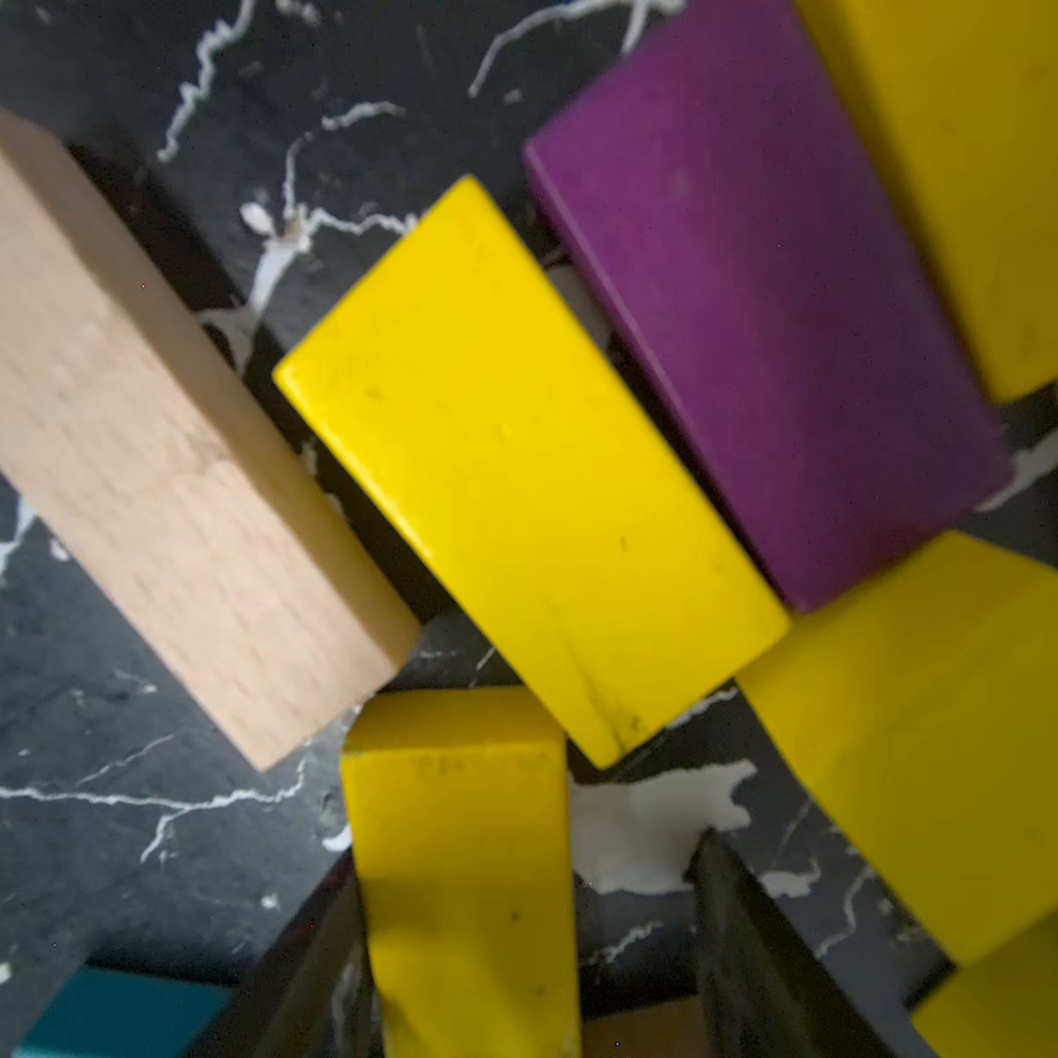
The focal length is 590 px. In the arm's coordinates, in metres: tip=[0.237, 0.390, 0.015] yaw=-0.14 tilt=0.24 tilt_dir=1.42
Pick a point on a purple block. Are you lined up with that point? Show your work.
Purple block: pixel (701, 174)
Going straight down, the gripper lands at: (541, 874)
Gap right in the picture ≈ 0.015 m
Gap up in the picture ≈ 0.091 m
Picture right, in the arm's axes = (cos(yaw), sin(yaw)) = (cos(-0.14), sin(-0.14)) = (0.990, -0.140)
Picture up, in the arm's axes = (-sin(yaw), cos(yaw)) = (0.140, 0.990)
Move = gap right × picture right + gap up × picture up = 0.015 × (0.990, -0.140) + 0.091 × (0.140, 0.990) = (0.028, 0.088) m
Target = tip + move = (0.237, 0.390) + (0.028, 0.088) = (0.265, 0.478) m
Distance to move = √(0.028² + 0.088²) = 0.092 m
Lined up (within 0.02 m)? 0.092 ≥ 0.02, so no
